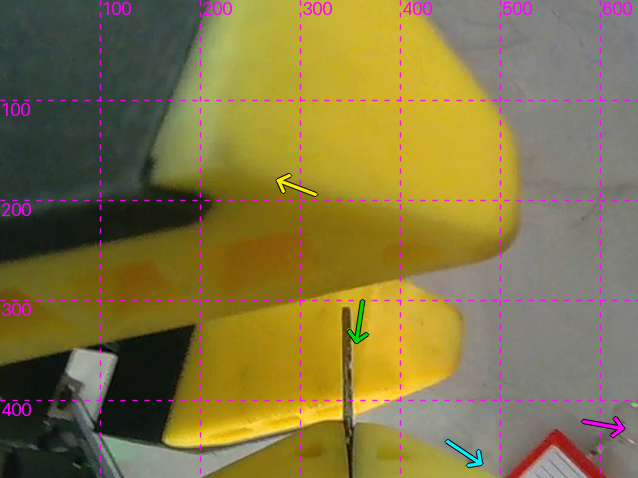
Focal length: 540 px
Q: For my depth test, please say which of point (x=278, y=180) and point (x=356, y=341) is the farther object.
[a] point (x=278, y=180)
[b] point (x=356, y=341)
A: b
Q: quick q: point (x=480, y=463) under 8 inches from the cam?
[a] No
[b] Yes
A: a
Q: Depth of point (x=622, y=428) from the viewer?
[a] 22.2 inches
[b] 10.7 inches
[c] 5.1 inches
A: b
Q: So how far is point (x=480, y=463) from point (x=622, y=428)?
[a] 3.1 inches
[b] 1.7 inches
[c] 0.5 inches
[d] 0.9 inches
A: a
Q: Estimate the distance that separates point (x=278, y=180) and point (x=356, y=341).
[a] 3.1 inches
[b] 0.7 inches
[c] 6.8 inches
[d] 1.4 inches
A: a
